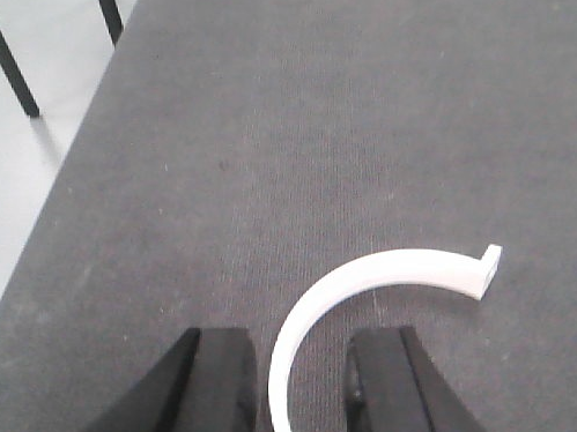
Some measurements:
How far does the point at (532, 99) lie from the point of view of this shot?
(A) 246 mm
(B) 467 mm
B
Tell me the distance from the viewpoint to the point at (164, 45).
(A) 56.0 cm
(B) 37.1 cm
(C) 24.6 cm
A
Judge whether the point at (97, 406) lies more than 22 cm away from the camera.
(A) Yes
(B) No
A
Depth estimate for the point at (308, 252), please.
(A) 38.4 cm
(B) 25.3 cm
A
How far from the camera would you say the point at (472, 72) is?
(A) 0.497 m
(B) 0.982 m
A
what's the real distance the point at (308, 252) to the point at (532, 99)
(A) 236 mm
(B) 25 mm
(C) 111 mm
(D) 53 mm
A
